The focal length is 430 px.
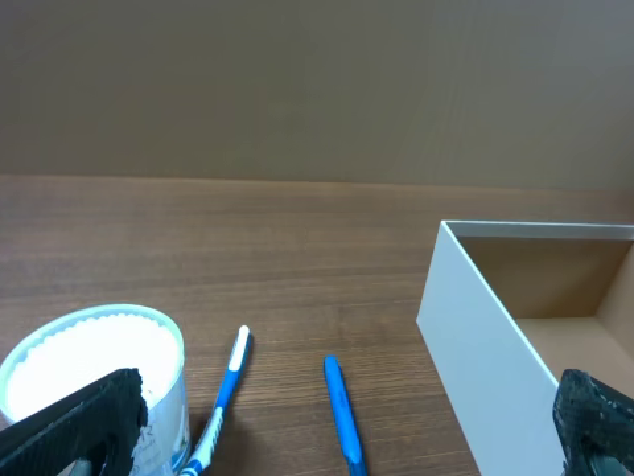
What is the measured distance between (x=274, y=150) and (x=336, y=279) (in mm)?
250

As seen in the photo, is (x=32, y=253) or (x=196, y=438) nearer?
(x=196, y=438)

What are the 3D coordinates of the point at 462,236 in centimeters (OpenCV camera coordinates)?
(11.8, -0.2, 33.6)

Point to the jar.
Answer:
(94,370)

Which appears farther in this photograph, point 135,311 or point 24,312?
point 24,312

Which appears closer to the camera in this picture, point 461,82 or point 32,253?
point 32,253

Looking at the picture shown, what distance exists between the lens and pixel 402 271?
444mm

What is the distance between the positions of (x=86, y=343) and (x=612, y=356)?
398 millimetres

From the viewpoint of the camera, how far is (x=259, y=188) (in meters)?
0.59

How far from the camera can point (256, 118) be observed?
0.57 metres

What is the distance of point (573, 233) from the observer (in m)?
0.34

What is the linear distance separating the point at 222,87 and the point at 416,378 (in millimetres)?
421

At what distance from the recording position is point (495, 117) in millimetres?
608

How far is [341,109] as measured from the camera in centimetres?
57.9

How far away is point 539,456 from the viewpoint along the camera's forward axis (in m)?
0.20

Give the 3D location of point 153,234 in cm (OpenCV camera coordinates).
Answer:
(-17.3, -0.4, 47.4)

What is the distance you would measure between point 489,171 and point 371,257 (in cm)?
30.9

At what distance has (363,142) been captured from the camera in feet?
1.99
